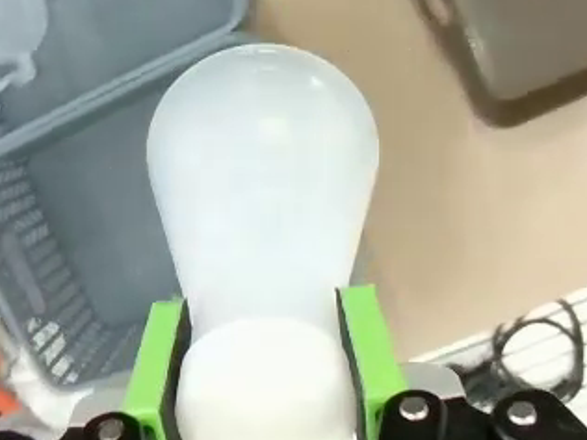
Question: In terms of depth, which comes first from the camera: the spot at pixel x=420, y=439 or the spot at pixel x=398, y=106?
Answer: the spot at pixel x=420, y=439

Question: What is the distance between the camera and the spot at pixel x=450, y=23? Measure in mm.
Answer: 564 mm

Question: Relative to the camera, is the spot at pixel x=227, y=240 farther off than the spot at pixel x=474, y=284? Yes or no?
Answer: no

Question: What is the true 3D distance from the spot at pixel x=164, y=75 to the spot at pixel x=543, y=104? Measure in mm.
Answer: 325 mm

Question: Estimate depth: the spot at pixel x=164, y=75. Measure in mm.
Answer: 490 mm

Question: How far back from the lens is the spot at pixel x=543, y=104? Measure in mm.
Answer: 561 mm

